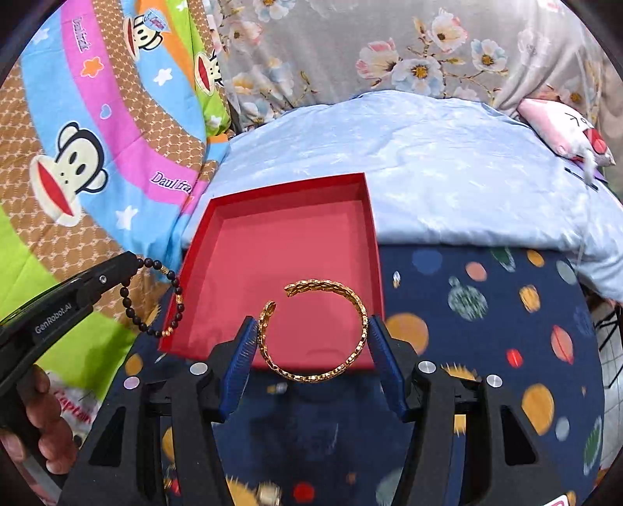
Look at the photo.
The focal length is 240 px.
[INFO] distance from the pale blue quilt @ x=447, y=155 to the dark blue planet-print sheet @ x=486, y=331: 0.402m
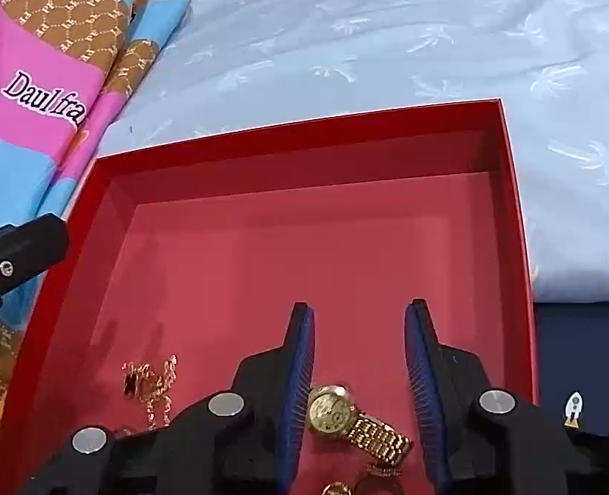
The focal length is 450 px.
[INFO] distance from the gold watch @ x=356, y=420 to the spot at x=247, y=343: 0.069m
